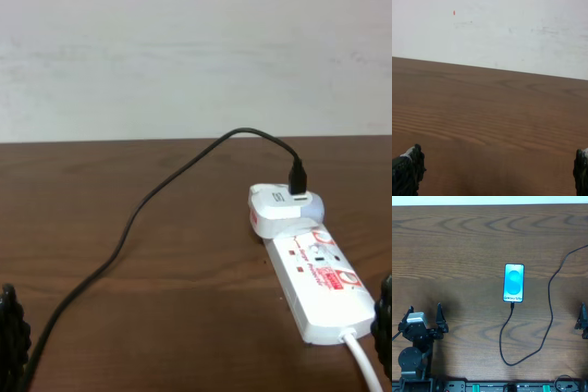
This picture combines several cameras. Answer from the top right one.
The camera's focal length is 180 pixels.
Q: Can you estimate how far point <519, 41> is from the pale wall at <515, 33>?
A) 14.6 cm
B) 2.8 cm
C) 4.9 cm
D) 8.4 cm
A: B
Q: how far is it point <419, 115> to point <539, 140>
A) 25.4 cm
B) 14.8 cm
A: A
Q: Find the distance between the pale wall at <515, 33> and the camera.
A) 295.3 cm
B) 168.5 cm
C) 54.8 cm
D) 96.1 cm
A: C
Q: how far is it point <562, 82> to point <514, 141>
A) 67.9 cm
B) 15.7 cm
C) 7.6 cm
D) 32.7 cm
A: D
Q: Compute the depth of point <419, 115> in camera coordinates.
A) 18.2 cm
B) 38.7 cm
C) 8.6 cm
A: B
